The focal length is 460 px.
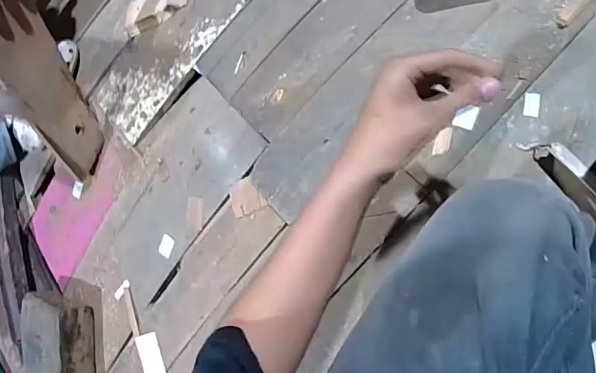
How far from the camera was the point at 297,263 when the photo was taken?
1.124 feet

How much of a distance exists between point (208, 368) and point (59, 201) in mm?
721

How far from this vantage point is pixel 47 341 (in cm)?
69.0

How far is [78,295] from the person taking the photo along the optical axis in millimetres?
801

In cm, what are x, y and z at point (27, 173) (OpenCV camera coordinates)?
(-63.2, -3.6, 91.9)

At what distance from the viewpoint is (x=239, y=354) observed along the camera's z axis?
1.053 ft

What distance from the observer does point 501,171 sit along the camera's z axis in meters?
0.516

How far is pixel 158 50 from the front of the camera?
78.1cm

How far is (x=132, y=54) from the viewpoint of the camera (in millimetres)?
808

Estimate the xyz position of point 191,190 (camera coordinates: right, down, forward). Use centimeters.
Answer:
(-16.6, 0.6, 69.5)

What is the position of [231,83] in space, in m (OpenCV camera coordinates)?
(-0.107, -0.158, 0.696)

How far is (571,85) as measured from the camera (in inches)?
19.65

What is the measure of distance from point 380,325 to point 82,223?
2.240ft

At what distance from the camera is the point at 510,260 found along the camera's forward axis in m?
0.278
